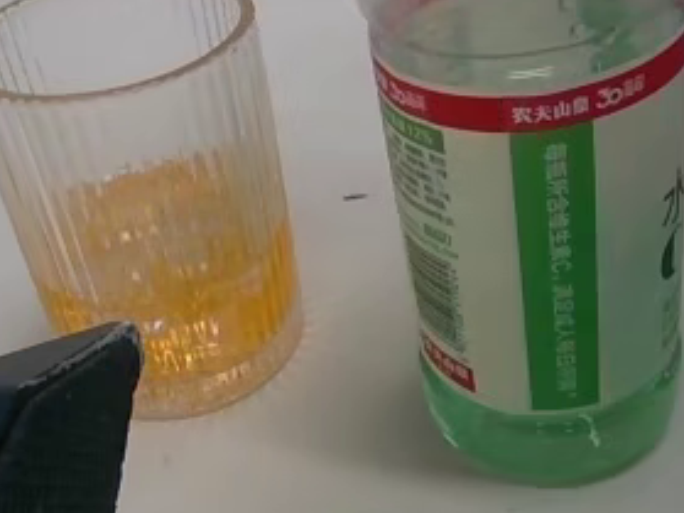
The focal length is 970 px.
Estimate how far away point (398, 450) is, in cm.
23.3
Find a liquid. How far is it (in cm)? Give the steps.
Pixel: (187, 251)
Edges: (53, 323), (292, 257)
Size in the image = √((292 - 53)² + (323 - 257)²) = 248 px
Actual size ≈ 6.3 cm
Depth = focal length × actual size / size in the image = 970 × 6.3 / 248 = 24.6 cm
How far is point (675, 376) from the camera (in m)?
0.223
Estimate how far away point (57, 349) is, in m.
0.090
